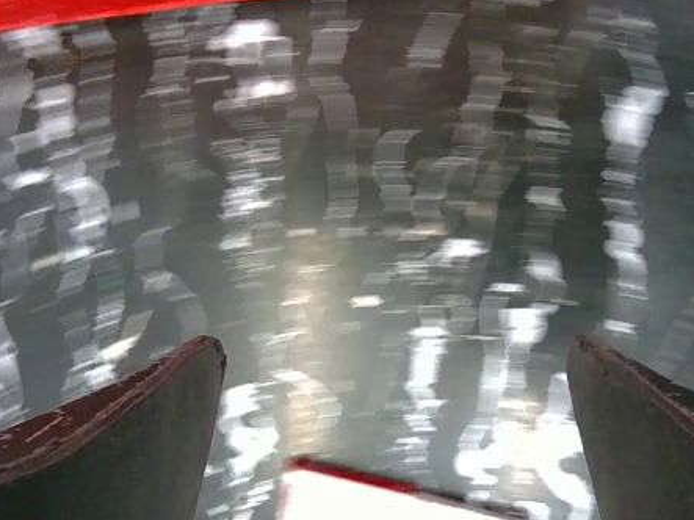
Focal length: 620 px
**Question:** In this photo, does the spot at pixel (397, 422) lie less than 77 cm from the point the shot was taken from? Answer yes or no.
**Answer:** yes

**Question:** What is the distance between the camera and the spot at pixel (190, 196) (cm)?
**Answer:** 33.7 cm

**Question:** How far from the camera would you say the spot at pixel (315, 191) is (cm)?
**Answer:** 31.8 cm

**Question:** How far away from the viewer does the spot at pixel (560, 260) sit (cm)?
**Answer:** 28.8 cm

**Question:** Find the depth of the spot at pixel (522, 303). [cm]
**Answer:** 29.5 cm

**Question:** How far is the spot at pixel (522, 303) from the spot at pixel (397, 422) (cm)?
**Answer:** 9.1 cm

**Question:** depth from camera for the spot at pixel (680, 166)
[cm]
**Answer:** 26.9 cm

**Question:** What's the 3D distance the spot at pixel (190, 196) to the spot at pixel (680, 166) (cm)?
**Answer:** 24.6 cm

